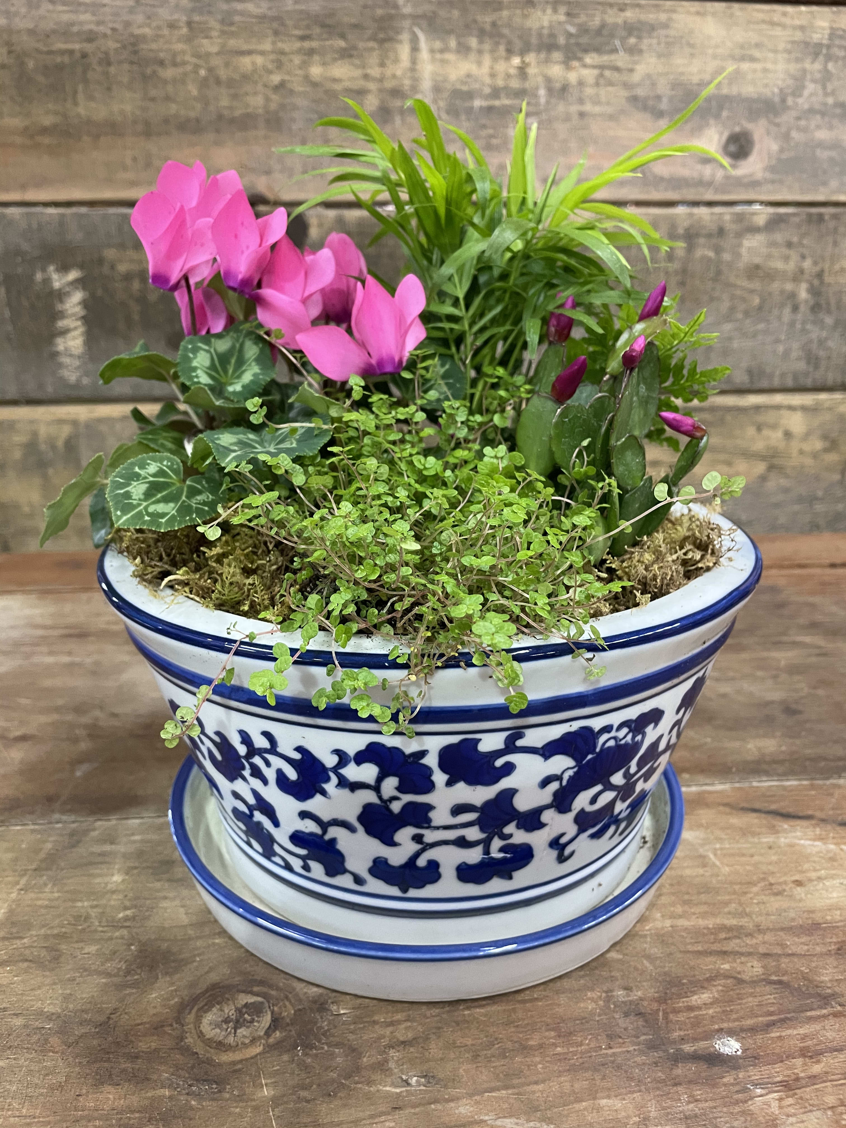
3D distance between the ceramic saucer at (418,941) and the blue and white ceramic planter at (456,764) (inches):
3.9
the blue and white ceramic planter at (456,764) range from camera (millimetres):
381
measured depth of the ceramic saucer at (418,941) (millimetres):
433
